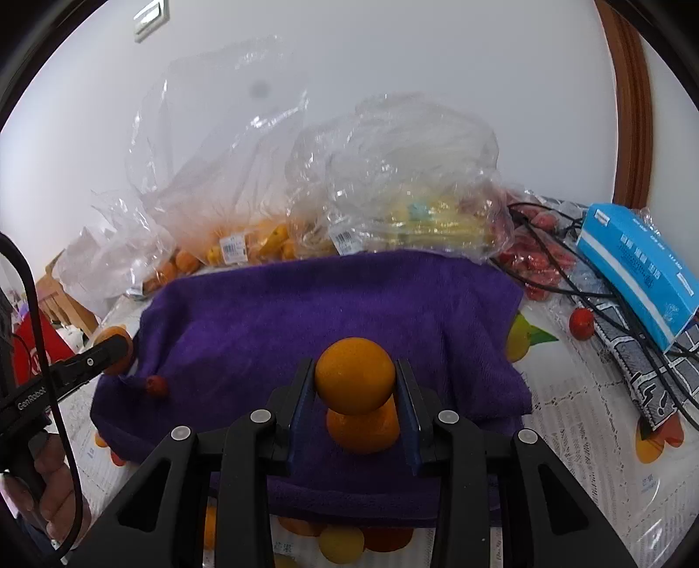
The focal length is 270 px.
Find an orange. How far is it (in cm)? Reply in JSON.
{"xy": [355, 373], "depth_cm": 9.9}
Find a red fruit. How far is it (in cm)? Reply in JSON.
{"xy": [581, 322], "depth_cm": 16.2}
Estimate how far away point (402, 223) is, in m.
0.230
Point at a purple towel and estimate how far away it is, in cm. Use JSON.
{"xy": [226, 338], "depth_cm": 23.9}
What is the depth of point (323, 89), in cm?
28.9
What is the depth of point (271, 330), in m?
0.238
